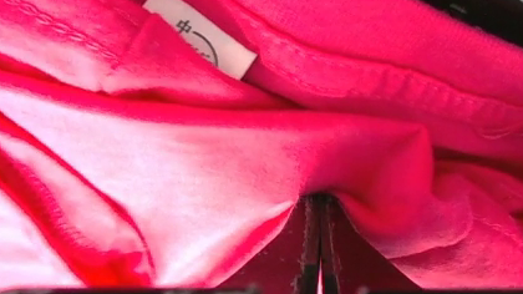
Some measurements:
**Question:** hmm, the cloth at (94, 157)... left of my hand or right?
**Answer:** left

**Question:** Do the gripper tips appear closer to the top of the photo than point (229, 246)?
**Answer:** yes

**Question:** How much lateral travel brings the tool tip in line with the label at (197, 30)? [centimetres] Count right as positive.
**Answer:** -2.5

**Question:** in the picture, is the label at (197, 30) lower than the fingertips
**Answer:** no

